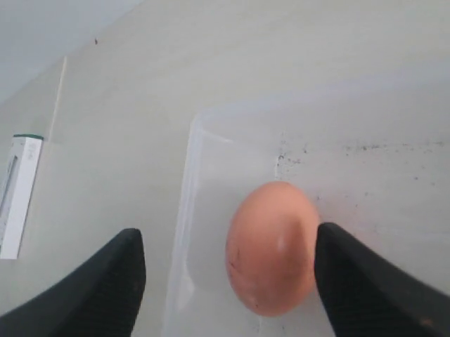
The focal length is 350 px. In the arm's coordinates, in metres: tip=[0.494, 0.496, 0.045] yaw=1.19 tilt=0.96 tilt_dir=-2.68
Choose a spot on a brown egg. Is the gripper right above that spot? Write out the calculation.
Brown egg: pixel (272, 234)
Where the gripper would land: (270, 251)
Error right in the picture ≈ 0.000 m
Error up in the picture ≈ 0.006 m
Picture right, in the arm's axes = (cos(yaw), sin(yaw)) = (cos(1.19), sin(1.19)) = (0.372, 0.928)
Picture up, in the arm's axes = (-sin(yaw), cos(yaw)) = (-0.928, 0.372)
Move = error right * picture right + error up * picture up = 0.000 * (0.372, 0.928) + 0.006 * (-0.928, 0.372) = (-0.006, 0.002) m
Target = tip + move = (0.494, 0.496) + (-0.006, 0.002) = (0.488, 0.498) m
Distance to move = sqrt((-0.006)^2 + 0.002^2) = 0.006 m
Lined up (within 0.02 m)? 0.006 < 0.02, so yes
